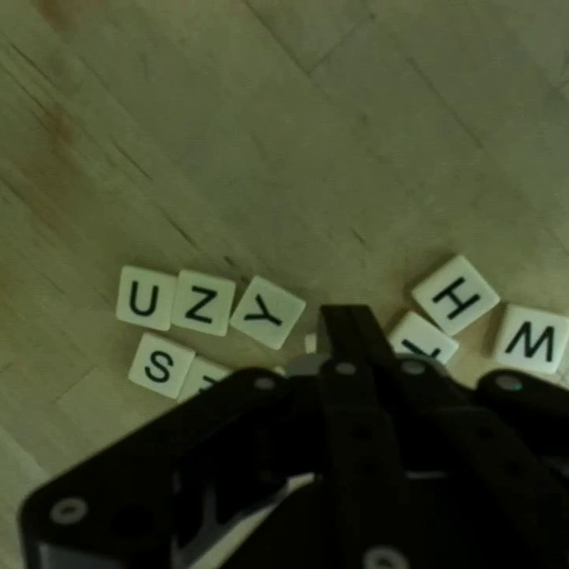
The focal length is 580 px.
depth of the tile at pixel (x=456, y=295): 17.4 cm
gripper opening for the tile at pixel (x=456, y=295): 1.9 cm
